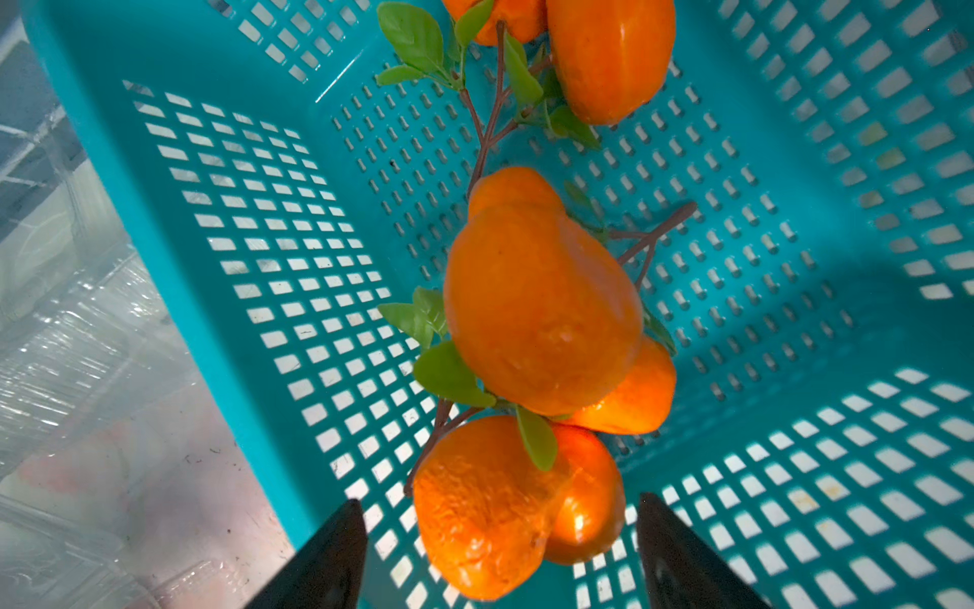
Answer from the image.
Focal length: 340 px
The planar move that aligns the end effector with the teal basket @ (212, 264) is 4.1 in left and 1.8 in up.
Only counting the approach direction, the teal basket @ (212, 264) is forward of the fingertip plane by 2.3 in.
